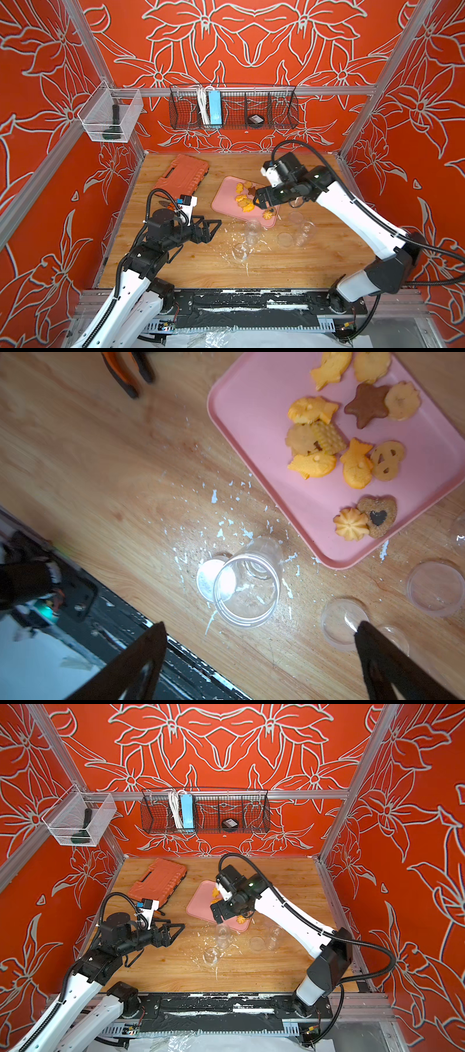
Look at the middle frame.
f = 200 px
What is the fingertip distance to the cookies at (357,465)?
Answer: 0.231 meters
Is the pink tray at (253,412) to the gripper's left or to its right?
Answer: Left
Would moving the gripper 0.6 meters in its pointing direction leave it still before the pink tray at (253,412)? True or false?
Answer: False
